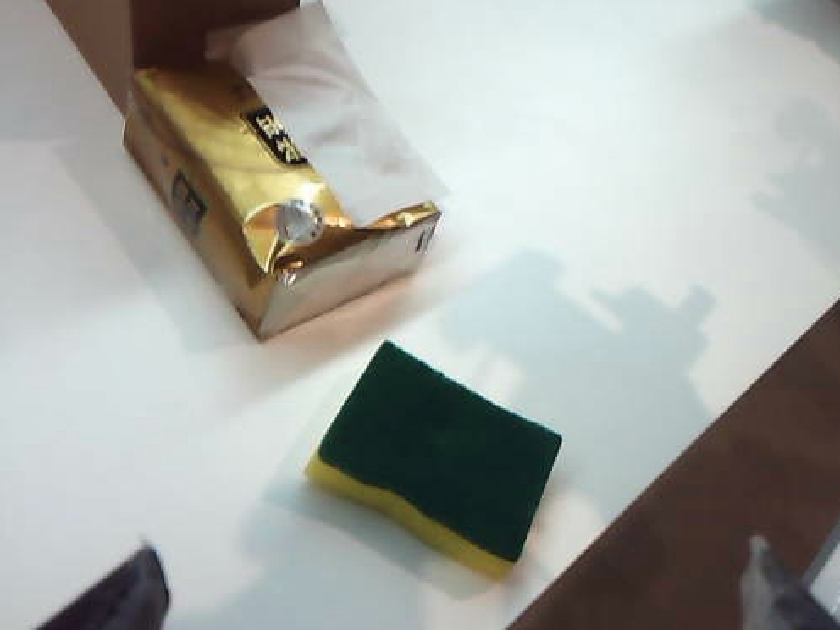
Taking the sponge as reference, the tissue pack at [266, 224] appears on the left side in the photo.
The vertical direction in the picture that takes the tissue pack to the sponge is down.
